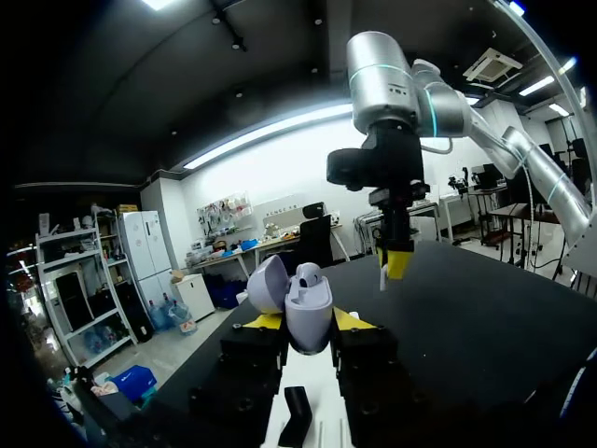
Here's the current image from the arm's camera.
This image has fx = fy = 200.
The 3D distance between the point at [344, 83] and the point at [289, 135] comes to 1.35 m.
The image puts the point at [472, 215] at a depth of 2.73 m.
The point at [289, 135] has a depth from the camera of 3.13 m.
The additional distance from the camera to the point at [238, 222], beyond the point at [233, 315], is 2.82 m.
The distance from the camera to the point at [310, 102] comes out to 2.62 m.
